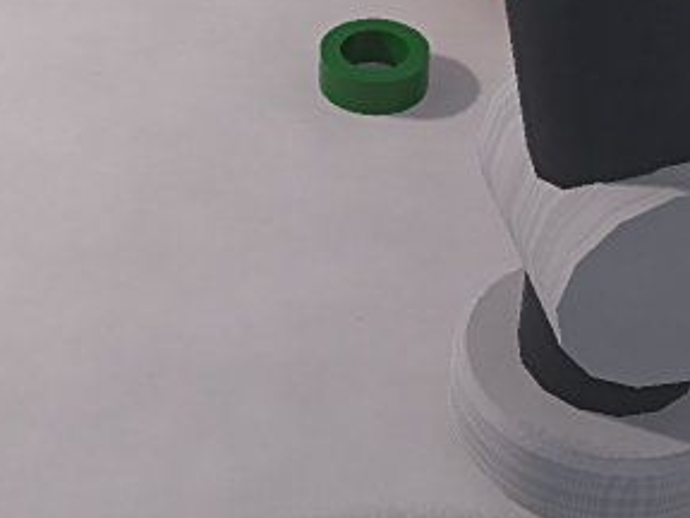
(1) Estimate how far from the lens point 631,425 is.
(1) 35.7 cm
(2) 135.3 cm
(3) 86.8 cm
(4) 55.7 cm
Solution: (4)
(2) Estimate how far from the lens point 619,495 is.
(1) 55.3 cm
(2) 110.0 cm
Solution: (1)
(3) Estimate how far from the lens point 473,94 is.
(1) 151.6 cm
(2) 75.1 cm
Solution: (2)
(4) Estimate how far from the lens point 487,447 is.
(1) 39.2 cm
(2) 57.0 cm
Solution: (2)
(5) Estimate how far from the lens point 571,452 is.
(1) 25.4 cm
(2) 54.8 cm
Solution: (2)
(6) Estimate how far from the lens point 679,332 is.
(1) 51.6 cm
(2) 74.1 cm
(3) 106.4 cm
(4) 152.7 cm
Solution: (1)
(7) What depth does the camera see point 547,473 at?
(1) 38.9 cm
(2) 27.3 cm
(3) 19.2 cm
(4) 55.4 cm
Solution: (4)
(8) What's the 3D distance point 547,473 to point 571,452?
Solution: 1.2 cm.
